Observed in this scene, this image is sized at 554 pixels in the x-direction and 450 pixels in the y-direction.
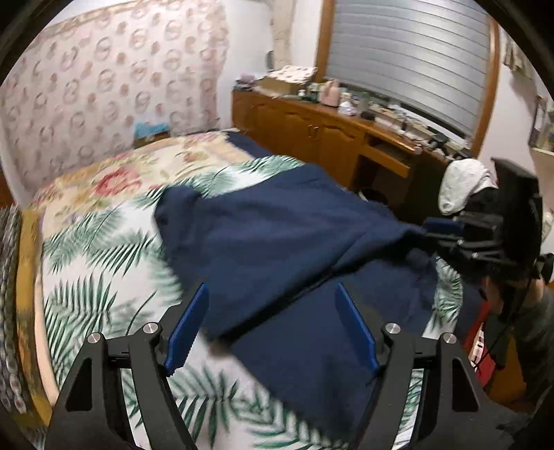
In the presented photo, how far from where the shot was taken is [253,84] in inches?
65.26

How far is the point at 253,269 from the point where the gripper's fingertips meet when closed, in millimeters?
74

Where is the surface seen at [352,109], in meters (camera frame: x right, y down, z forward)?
(0.582, -0.877, 1.261)

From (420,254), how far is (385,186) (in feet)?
4.51

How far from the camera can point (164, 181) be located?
847mm

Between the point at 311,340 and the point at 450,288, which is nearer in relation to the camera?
the point at 311,340

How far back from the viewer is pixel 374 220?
0.973 feet

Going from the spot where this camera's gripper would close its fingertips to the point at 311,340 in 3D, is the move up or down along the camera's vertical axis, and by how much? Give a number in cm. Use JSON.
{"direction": "down", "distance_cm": 6.0}

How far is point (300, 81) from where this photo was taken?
4.789 feet

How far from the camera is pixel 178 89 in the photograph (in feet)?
4.87

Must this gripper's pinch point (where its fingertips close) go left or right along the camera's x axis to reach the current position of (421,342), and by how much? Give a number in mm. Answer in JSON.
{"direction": "right", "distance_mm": 62}

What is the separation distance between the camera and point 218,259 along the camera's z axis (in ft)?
0.69

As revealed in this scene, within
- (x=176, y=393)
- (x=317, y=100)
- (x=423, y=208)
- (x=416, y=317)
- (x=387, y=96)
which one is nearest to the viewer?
(x=176, y=393)

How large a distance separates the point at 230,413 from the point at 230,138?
144.1 cm

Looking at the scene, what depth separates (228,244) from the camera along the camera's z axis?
219 millimetres

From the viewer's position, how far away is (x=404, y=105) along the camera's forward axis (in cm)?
114.3

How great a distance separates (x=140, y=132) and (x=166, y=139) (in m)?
0.56

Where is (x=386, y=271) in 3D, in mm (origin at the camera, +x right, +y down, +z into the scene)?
(139, 46, 226)

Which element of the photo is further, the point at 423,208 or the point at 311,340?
the point at 423,208

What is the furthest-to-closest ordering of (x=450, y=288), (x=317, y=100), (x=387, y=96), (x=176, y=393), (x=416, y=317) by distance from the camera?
(x=317, y=100)
(x=387, y=96)
(x=450, y=288)
(x=416, y=317)
(x=176, y=393)

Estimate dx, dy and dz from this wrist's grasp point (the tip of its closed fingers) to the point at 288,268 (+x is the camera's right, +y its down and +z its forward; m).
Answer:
(0.017, -0.001, 0.073)

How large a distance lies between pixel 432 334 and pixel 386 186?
4.770 feet

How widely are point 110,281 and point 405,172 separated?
131.7cm

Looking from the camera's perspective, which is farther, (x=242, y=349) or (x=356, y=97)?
(x=356, y=97)

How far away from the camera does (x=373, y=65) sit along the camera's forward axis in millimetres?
1139

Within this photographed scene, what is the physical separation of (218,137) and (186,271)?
1.34m

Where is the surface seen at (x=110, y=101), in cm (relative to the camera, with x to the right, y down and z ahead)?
(-134.9, -109.8, 115.1)
